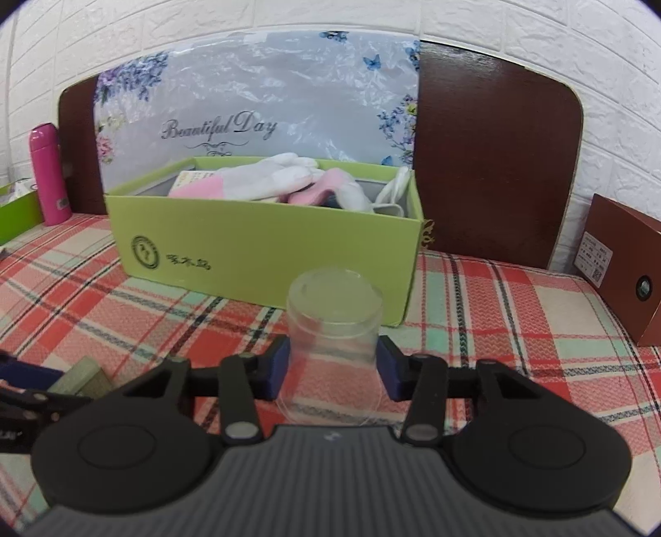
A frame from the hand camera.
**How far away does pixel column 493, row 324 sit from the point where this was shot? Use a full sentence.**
Relative to the camera, pixel column 493, row 324 sits at a depth of 9 inches.

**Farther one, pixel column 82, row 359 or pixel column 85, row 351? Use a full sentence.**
Of pixel column 82, row 359 and pixel column 85, row 351, the camera is farther from pixel column 85, row 351.

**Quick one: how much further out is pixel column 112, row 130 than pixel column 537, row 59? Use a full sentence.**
Pixel column 112, row 130 is farther from the camera than pixel column 537, row 59 by 4 inches.

